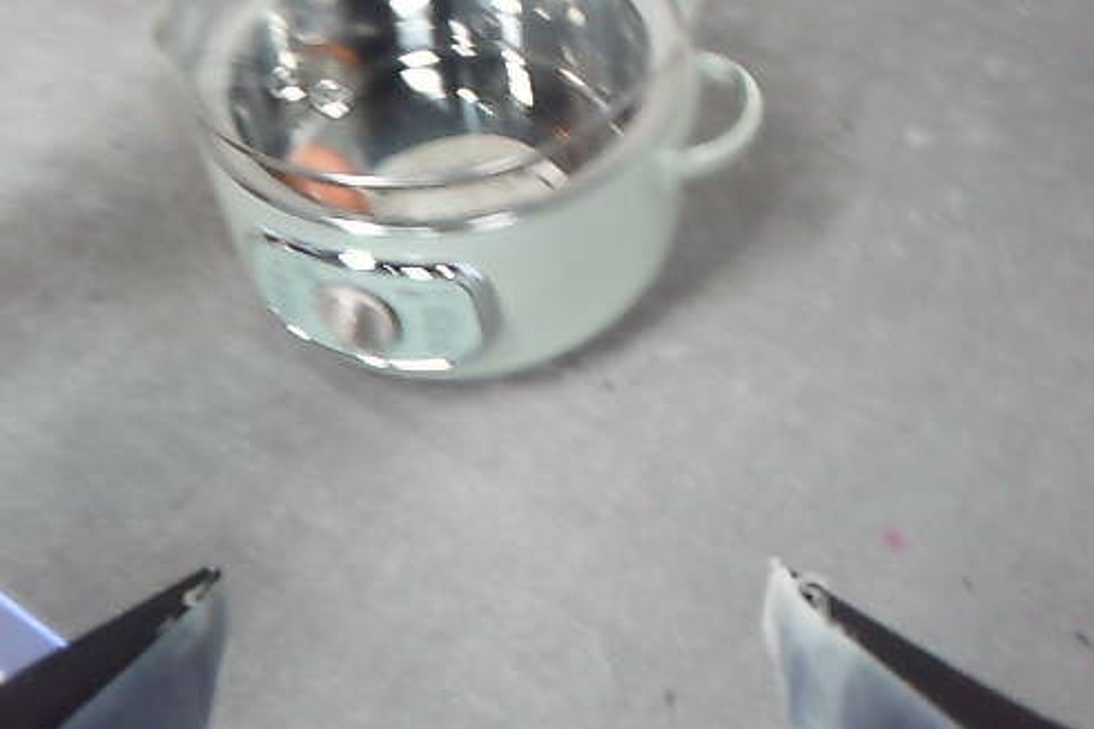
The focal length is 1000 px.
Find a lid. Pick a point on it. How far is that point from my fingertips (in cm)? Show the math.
Where the fingertips would meet: at (525, 642), depth ≈ 12.3 cm
Lid: at (397, 79), depth ≈ 54.9 cm
Ahead = object depth - fingertip depth = 54.9 - 12.3 = 42.6 cm
Right of the fingertips ≈ -6.6 cm
Down from the fingertips ≈ -20.5 cm
Distance = √(ahead² + right² + down²) = √(42.6² + (-6.6)² + (-20.5)²) = 47.7 cm
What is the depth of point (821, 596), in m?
0.123
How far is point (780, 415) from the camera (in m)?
0.511
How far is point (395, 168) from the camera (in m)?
0.572
